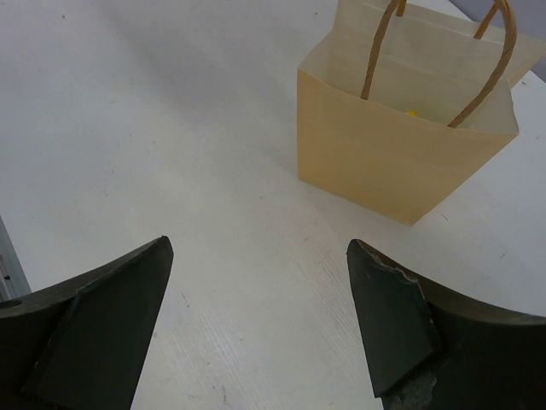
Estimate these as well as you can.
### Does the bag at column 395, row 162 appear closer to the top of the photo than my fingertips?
yes

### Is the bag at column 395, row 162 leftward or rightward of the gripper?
right

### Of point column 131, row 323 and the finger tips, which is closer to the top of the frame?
the finger tips

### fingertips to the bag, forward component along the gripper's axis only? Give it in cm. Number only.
12.6

